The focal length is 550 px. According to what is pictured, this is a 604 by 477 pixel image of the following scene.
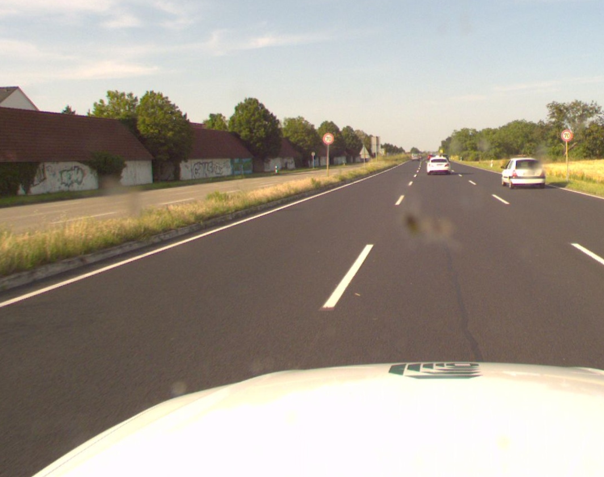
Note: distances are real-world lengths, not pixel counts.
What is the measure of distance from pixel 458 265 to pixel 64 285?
16.4 ft

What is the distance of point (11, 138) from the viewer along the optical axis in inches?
1729

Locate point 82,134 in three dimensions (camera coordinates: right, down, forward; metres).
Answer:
(-18.19, -9.19, 52.16)

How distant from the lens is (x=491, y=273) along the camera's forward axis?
6.84 metres

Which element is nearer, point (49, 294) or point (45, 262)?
point (49, 294)

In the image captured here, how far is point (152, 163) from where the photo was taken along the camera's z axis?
66.0m

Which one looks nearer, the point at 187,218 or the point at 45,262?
the point at 45,262

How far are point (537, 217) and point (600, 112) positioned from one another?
63562mm

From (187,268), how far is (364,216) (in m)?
6.64

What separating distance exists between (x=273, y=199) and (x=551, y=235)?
10.8 metres

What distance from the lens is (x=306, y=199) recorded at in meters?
20.9

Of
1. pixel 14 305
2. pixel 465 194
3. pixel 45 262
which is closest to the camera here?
pixel 14 305

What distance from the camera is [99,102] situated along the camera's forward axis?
62.6 m

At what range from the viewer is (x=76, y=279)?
812 centimetres

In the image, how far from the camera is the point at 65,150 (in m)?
48.2

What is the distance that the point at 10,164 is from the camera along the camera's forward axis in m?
42.3

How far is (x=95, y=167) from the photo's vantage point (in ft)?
166

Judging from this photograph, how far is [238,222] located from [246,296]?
7516 mm

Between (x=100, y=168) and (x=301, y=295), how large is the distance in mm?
48087

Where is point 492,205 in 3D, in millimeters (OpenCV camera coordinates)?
(5683, -889, 15654)

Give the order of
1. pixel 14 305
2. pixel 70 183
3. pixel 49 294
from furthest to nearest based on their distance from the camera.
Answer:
pixel 70 183 > pixel 49 294 > pixel 14 305

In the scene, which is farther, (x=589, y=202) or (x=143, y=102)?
(x=143, y=102)

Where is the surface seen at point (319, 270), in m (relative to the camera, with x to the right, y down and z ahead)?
(0.30, 0.42, 7.69)
